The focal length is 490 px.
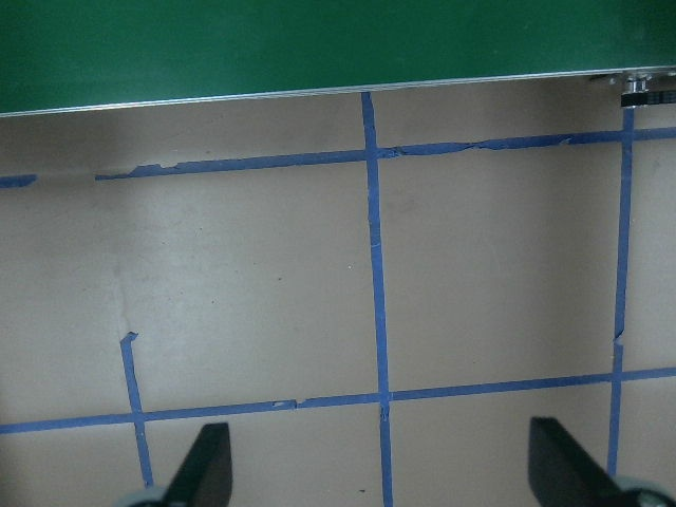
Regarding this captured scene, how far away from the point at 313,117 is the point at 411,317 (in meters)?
0.212

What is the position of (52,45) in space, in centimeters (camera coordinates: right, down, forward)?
(-21.2, -15.1, 35.6)

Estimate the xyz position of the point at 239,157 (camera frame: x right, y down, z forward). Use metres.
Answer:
(-0.094, -0.086, 0.444)

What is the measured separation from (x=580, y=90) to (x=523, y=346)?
0.820 feet

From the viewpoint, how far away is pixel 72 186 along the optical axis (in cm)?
44.3

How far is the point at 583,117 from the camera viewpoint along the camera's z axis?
0.449m

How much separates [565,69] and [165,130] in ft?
1.100

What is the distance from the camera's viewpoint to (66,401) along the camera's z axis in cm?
48.5

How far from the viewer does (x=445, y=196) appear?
0.459 metres

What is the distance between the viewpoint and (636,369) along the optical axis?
0.502 metres

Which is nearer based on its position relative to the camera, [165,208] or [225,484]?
[225,484]

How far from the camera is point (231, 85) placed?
363 millimetres

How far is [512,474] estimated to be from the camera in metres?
0.521

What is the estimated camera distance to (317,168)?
0.449m

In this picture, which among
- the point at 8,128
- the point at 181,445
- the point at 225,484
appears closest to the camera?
the point at 225,484

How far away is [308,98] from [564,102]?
23.3 cm

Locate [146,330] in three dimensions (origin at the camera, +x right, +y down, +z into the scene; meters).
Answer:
(-0.190, 0.075, 0.473)

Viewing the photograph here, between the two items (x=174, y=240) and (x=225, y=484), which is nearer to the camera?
(x=225, y=484)

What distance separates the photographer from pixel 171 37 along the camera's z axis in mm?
357

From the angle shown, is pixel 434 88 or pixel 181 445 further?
pixel 181 445

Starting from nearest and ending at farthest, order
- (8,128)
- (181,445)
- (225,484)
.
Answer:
1. (225,484)
2. (8,128)
3. (181,445)

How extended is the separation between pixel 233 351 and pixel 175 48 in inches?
10.89

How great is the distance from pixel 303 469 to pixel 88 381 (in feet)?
0.769
